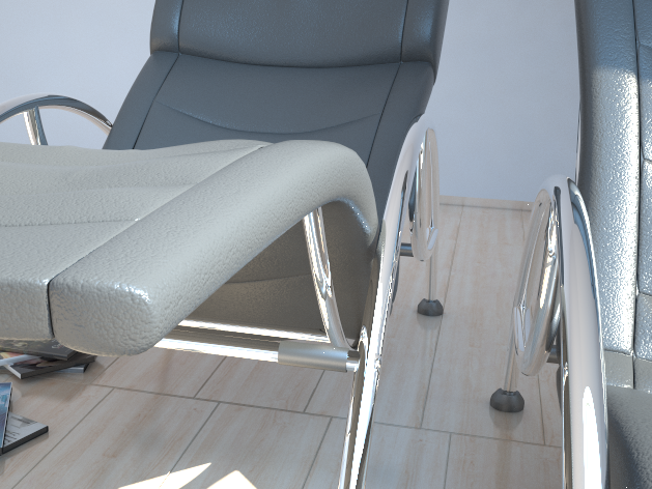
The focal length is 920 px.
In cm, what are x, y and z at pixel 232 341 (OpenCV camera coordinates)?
(-12, 13, 119)

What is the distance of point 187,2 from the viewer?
7.57 ft

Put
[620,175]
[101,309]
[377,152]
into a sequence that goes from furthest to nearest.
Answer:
1. [377,152]
2. [620,175]
3. [101,309]

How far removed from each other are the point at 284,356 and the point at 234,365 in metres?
1.08

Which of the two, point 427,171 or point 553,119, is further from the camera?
point 553,119

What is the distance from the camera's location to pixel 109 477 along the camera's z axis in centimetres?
168

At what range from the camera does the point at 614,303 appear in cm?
128

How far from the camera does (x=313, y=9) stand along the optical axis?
7.44 ft

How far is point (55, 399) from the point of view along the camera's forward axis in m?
1.98

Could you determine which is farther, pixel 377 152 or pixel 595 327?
pixel 377 152

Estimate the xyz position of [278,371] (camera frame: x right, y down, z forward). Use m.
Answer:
(-0.12, 0.30, 2.21)

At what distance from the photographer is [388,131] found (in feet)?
6.48

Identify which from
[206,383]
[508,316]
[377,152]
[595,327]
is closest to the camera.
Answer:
[595,327]

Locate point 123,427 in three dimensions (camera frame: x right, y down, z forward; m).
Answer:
(-0.42, 0.38, 1.87)

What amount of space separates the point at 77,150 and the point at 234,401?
1072mm

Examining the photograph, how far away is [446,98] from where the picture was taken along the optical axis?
405cm

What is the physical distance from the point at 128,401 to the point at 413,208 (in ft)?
2.50

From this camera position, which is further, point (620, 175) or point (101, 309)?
point (620, 175)

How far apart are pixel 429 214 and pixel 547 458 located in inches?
28.3

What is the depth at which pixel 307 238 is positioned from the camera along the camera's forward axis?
3.43 feet

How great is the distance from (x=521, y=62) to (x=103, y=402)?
2622 mm

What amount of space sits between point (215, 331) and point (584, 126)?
70cm

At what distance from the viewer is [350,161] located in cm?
104
